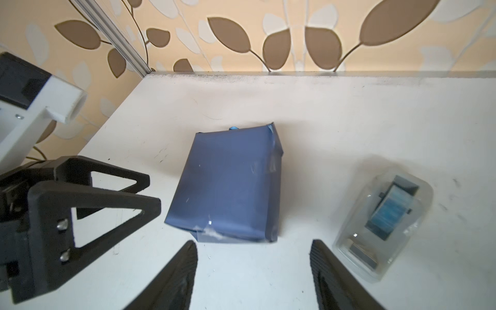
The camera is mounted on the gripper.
### side-to-side offset of the grey-white tape dispenser at [384, 217] from fingertips
No need to be exact.
136mm to the right

### how far forward along the approach axis is the grey-white tape dispenser at [384, 217] relative to the finger tips
No need to be exact.
About 67mm

